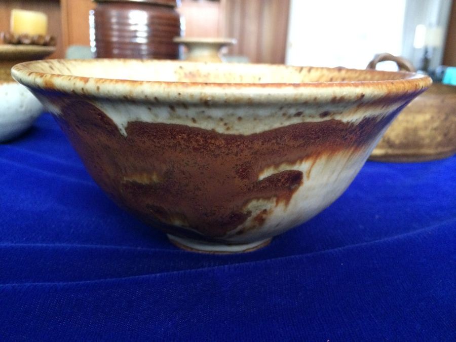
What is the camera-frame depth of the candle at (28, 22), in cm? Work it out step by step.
Edge pixels: (9, 22), (48, 22)
Real size parallel to the image plane ≈ 6.8 cm
Size in the image = 48 − 9 = 39 px
Focal length ≈ 390 px
Distance = focal length × real size ÷ size in the image = 390 × 6.8 ÷ 39 = 68.0 cm
